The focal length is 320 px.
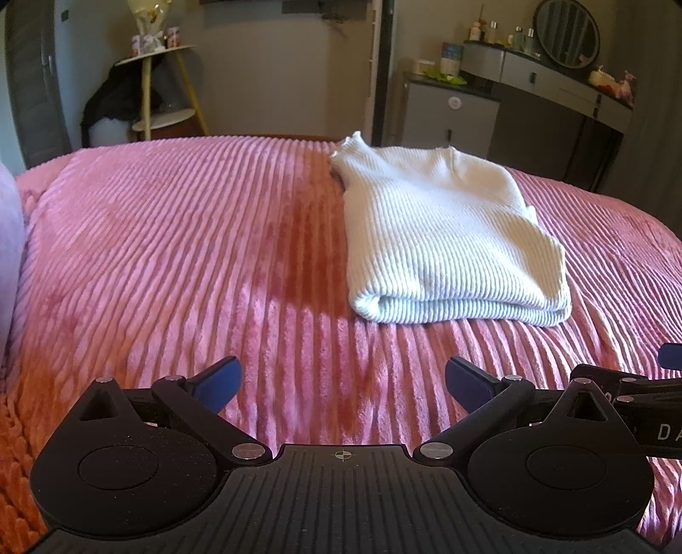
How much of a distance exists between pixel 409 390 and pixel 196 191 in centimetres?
31.0

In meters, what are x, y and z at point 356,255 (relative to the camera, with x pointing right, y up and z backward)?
(0.011, 0.017, -0.208)

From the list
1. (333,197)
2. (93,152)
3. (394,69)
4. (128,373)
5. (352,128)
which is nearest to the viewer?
(128,373)

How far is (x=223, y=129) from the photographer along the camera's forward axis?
1.743 m

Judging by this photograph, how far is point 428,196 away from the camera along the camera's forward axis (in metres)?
0.260

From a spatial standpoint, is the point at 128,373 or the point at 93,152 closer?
the point at 128,373

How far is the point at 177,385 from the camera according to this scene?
8.8 cm

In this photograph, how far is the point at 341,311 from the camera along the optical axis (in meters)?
0.221

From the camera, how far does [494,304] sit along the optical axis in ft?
0.668

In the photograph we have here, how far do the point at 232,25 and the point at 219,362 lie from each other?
6.413 ft

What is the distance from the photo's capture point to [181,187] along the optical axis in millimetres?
346

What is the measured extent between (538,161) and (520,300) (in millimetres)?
1872

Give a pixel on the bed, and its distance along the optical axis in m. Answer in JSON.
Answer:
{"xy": [170, 238], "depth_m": 0.270}

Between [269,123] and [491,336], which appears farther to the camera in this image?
[269,123]

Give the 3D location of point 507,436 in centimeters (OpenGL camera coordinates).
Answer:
(3.8, -3.6, -6.0)

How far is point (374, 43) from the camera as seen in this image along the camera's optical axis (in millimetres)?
1110

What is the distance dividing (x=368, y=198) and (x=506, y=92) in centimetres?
167.7

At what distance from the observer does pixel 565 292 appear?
7.71 inches
